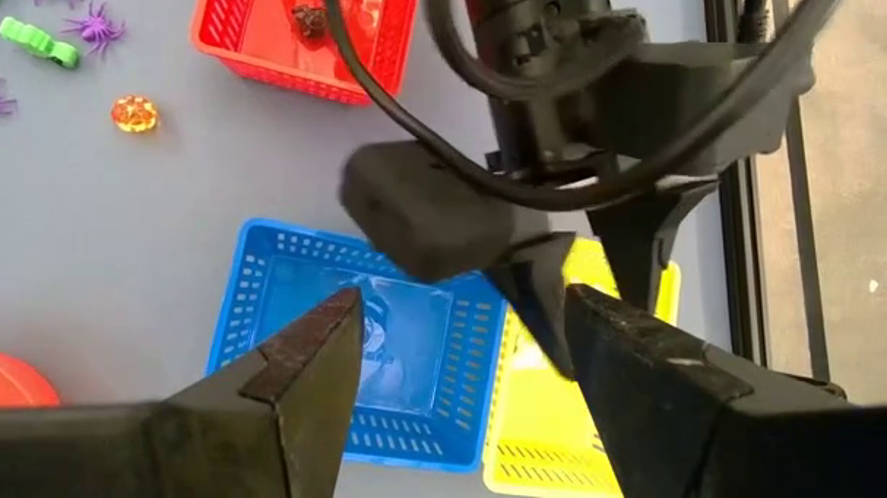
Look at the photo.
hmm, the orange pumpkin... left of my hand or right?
left
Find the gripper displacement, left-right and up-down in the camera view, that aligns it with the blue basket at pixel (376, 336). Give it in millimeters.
37 millimetres left; 116 millimetres down
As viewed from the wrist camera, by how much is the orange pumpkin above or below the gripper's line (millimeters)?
24 millimetres up
